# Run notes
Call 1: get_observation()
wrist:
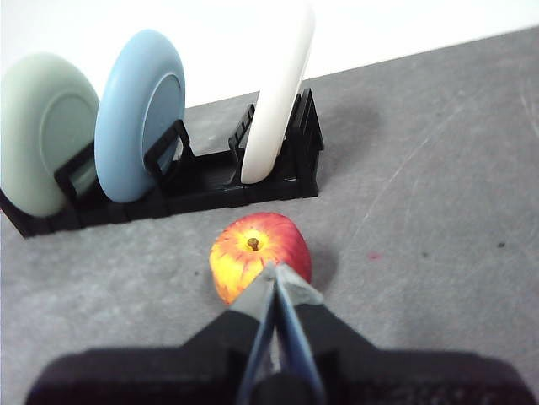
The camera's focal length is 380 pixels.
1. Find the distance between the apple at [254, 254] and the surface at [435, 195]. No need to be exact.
Roughly 19 cm
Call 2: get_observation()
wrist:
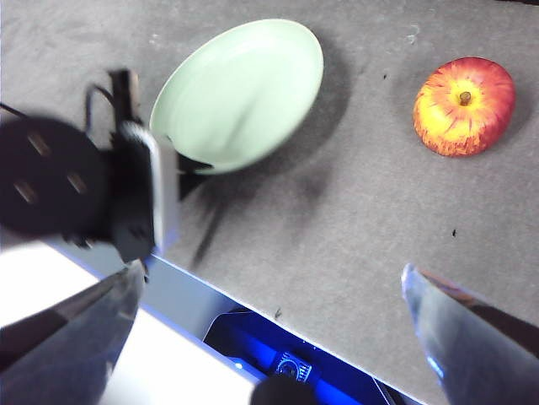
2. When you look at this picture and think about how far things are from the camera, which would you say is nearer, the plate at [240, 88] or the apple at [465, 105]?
The apple
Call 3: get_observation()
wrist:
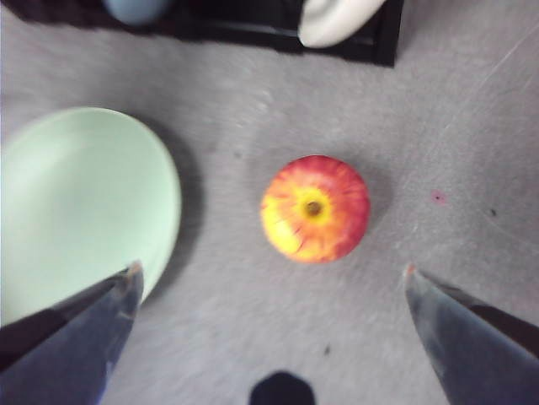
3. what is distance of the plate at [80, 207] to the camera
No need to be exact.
Roughly 33 cm
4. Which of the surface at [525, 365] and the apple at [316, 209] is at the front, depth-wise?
The surface at [525, 365]
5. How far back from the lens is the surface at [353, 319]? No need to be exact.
Roughly 27 cm
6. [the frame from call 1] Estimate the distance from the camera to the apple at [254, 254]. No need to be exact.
Roughly 25 cm
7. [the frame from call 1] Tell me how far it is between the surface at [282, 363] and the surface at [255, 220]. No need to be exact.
Roughly 17 cm
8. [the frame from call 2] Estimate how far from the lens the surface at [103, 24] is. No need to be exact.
Roughly 56 cm
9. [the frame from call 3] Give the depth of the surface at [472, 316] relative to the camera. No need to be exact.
Roughly 10 cm
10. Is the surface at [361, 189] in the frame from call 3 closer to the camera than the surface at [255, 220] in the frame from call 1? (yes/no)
Yes
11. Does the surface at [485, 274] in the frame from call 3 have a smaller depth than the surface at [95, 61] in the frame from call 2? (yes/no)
Yes
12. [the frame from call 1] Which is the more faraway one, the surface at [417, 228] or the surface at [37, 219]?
The surface at [37, 219]
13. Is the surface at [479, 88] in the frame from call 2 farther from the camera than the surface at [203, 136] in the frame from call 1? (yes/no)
No
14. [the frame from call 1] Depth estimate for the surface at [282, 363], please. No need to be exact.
Roughly 11 cm
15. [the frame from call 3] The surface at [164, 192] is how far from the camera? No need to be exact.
Roughly 32 cm
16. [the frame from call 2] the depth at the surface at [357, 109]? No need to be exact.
Roughly 37 cm
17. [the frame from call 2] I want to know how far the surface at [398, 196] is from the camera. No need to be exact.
Roughly 33 cm
